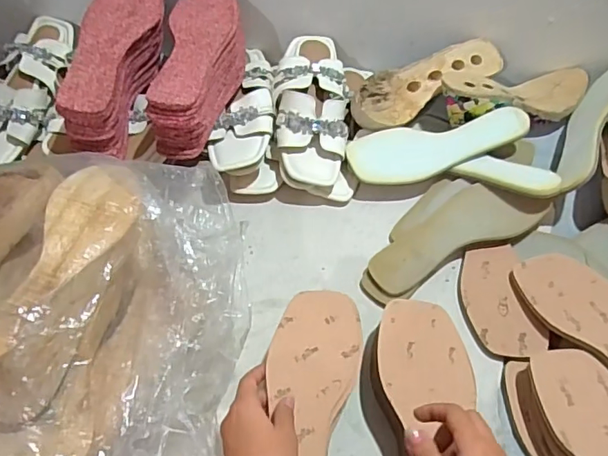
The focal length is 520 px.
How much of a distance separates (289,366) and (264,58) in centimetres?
50.2

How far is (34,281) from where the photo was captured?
393 millimetres

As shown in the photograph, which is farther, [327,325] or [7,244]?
[327,325]

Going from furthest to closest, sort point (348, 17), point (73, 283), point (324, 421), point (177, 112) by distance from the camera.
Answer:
point (348, 17)
point (177, 112)
point (324, 421)
point (73, 283)

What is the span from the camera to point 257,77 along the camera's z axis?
2.452 feet

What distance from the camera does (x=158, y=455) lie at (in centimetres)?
39.5

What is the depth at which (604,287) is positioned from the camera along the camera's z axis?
552mm

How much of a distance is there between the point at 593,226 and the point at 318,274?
0.341m

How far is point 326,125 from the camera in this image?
0.669m

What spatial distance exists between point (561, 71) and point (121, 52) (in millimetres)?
620

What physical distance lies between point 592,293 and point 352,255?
270 mm

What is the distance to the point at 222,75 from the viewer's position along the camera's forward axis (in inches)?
26.45

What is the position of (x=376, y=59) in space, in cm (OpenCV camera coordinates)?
(11.2, -25.8, 79.7)

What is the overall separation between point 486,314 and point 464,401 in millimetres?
129

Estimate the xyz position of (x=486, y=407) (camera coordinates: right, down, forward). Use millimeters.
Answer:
(187, 184, 530)

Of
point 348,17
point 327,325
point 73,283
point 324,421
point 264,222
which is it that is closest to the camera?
point 73,283

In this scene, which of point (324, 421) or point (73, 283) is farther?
point (324, 421)

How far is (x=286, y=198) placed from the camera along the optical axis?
700 millimetres

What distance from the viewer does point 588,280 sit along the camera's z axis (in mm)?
558

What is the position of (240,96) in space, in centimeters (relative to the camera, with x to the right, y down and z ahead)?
(-8.8, -18.3, 72.5)

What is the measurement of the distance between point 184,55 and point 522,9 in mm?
464

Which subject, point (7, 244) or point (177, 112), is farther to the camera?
point (177, 112)

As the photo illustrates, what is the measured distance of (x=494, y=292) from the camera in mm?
589
